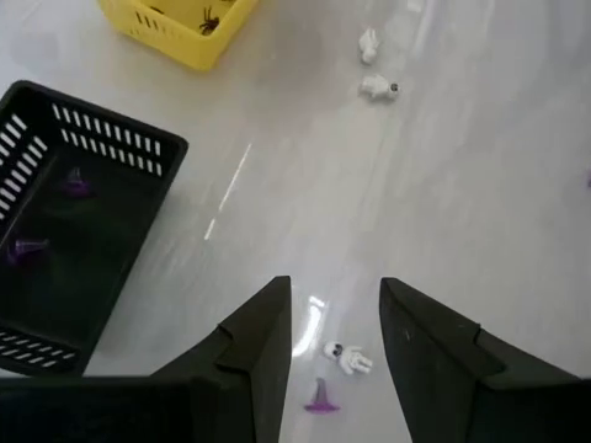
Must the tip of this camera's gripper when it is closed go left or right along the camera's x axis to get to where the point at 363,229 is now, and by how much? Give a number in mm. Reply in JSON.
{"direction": "right", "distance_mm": 43}

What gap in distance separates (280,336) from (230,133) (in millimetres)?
267

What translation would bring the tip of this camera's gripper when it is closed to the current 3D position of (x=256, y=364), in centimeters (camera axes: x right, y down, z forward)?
(-1.8, 0.2, -4.8)

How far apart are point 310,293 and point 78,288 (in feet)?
0.516

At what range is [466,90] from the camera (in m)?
0.389

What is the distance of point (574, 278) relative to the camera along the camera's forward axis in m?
0.343

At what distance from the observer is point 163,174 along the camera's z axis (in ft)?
0.943

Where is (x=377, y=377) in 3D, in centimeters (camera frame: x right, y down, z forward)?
(5.9, 11.2, 28.3)

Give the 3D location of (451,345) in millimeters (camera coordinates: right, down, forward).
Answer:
(27, 21, 68)

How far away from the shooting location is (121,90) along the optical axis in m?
0.318

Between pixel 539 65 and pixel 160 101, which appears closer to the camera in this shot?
pixel 160 101

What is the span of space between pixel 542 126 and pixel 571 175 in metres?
0.057

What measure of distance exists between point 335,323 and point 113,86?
9.94 inches

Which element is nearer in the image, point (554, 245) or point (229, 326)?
point (229, 326)

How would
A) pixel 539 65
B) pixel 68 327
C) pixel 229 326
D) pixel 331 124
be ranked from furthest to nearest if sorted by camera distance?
pixel 539 65 → pixel 331 124 → pixel 68 327 → pixel 229 326

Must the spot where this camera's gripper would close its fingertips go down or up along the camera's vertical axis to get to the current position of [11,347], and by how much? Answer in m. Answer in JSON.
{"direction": "down", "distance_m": 0.049}

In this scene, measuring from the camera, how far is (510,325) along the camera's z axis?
31.7 centimetres

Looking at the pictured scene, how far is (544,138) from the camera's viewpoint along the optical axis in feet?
1.275

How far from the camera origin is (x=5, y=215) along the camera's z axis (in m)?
0.261

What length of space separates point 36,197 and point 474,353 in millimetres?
297

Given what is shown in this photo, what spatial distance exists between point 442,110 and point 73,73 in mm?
320

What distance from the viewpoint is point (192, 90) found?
330mm

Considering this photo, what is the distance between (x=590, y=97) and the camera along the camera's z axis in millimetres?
421

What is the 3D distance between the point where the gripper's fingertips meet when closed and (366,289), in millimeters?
201

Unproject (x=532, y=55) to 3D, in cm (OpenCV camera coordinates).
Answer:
(25.5, -17.8, 42.4)

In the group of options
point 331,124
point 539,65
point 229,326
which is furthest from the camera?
point 539,65
